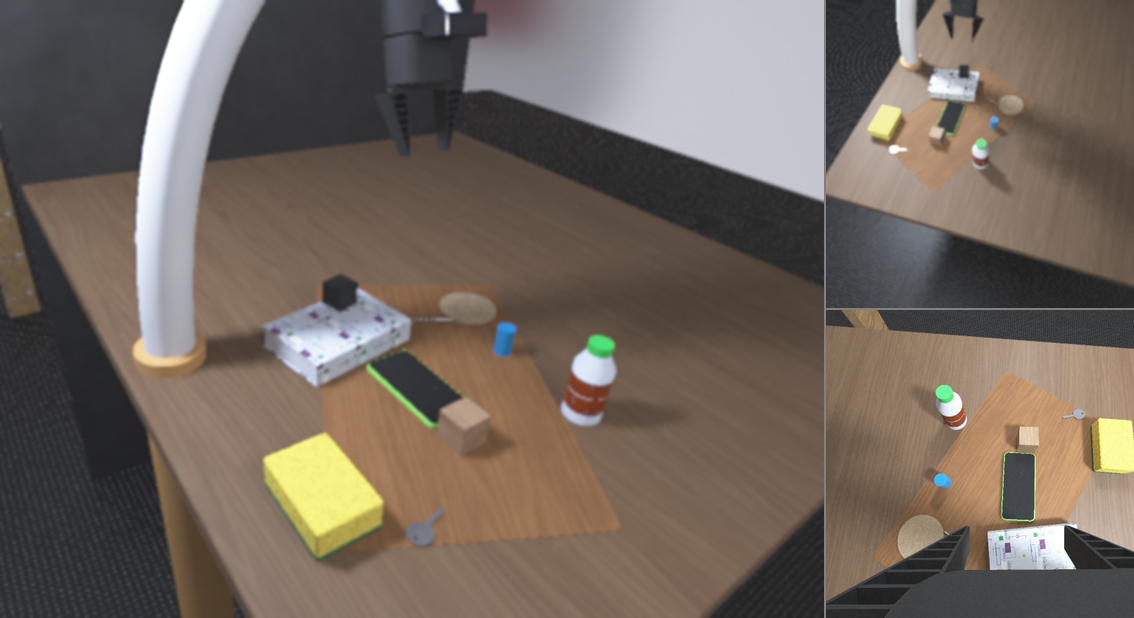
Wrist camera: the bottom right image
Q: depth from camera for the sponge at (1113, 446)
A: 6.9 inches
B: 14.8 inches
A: B
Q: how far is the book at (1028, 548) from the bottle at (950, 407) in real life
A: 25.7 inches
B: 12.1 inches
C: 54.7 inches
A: B
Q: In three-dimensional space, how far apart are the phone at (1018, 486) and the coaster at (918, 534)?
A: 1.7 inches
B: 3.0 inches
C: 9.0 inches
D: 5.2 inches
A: C
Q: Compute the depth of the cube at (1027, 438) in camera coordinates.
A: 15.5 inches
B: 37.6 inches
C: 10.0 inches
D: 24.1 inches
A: A
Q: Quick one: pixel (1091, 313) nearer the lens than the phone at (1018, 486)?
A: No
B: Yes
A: A
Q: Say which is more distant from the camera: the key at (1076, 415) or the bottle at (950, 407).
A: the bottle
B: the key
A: B
